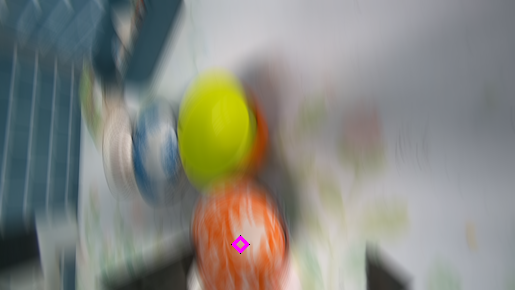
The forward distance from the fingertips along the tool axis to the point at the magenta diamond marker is 4.2 in.
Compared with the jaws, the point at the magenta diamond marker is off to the left.
